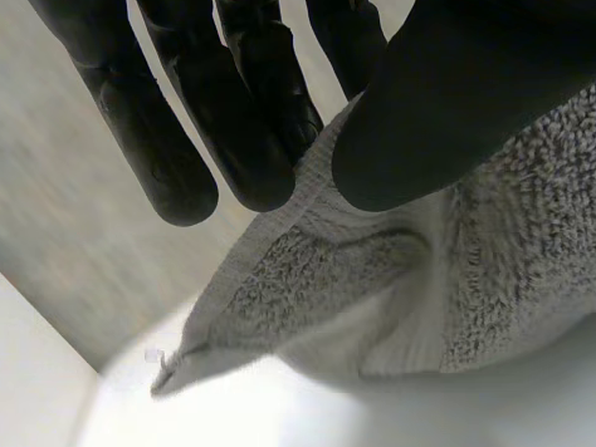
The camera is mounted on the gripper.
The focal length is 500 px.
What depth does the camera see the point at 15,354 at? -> 55.8 cm.
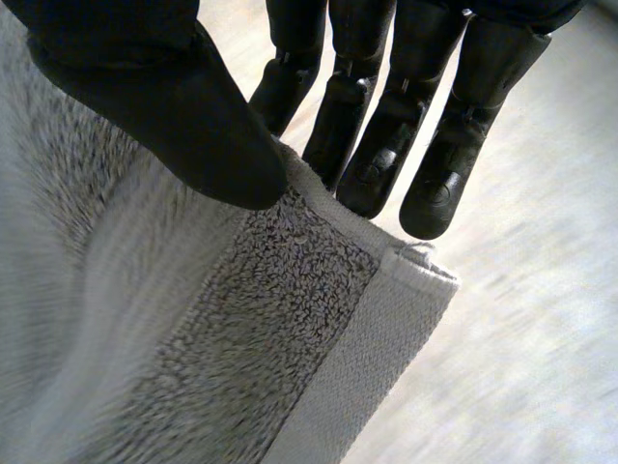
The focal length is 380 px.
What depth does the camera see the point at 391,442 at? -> 55.9 cm.
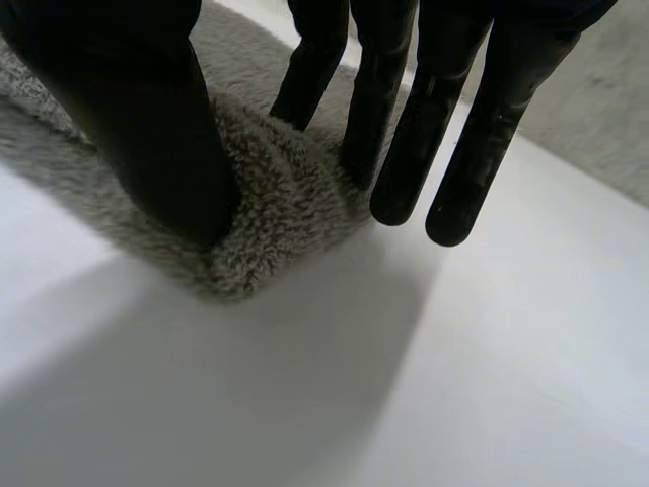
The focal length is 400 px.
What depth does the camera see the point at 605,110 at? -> 54.9 cm.
